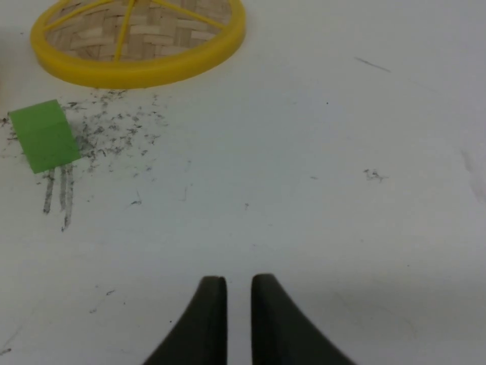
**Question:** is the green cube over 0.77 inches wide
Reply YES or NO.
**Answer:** YES

